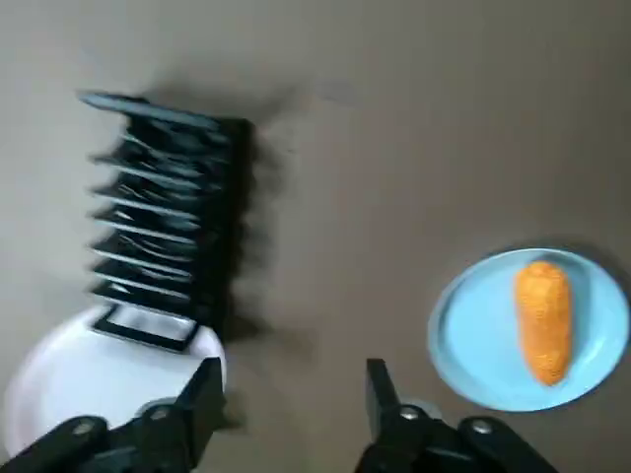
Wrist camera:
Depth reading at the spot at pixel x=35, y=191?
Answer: 41.5 centimeters
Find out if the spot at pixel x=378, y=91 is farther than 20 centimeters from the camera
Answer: yes
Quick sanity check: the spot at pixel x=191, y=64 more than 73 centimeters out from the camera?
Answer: no
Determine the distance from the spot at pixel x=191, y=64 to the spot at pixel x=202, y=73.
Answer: 1.3 centimeters
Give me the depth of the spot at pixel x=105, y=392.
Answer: 37.3 centimeters
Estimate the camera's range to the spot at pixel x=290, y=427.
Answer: 47.0 centimeters
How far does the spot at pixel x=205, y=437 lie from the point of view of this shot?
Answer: 12.3 centimeters
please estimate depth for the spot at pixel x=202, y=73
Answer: 35.8 centimeters
